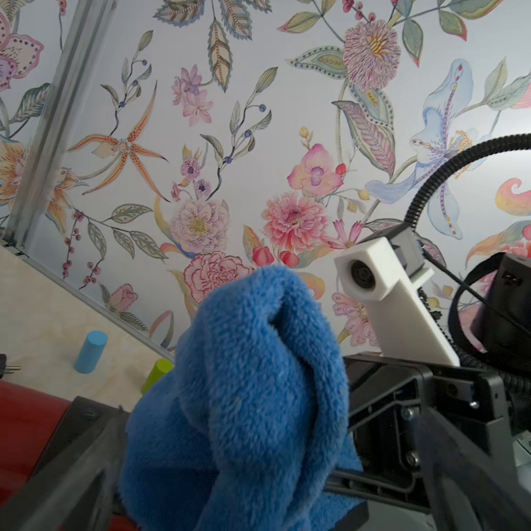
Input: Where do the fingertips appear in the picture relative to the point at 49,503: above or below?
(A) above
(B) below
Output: A
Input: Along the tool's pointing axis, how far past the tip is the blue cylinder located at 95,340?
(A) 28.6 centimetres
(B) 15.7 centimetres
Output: A
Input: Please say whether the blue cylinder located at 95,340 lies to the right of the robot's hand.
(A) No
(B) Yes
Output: A
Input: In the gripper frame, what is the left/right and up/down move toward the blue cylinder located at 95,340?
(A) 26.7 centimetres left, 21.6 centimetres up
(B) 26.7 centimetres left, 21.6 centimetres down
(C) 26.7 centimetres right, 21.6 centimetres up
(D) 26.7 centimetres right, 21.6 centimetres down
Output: B
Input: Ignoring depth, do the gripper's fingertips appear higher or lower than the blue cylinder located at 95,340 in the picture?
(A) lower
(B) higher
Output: A
